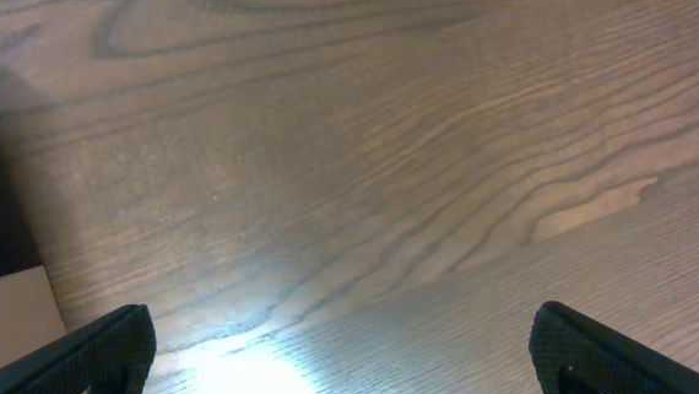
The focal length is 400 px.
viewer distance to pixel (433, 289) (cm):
32.7
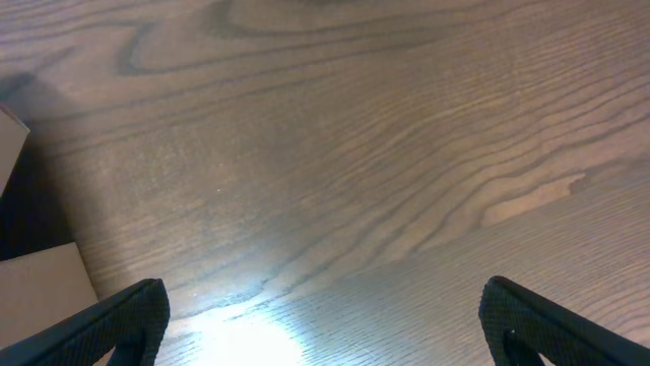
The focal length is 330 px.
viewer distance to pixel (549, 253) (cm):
33.7
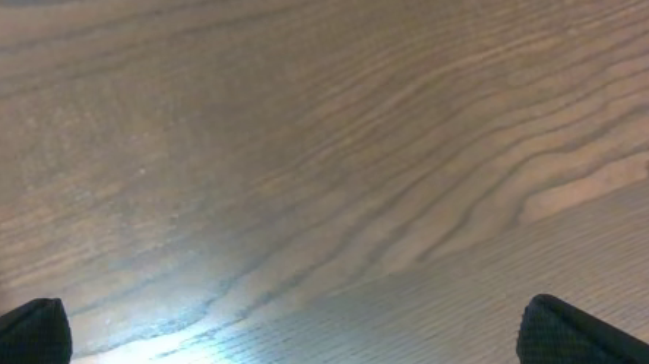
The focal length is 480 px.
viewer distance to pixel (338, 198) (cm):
32.1
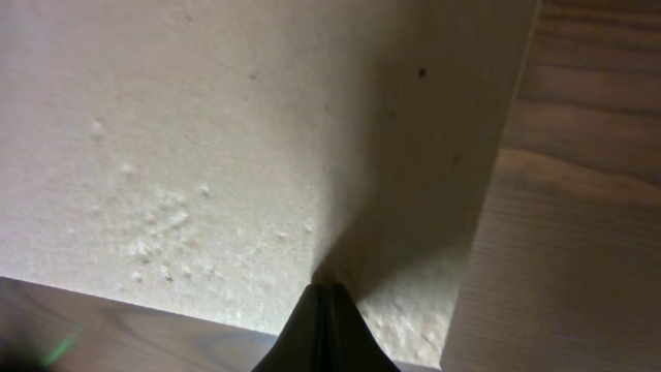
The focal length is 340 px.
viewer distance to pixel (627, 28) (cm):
14.5
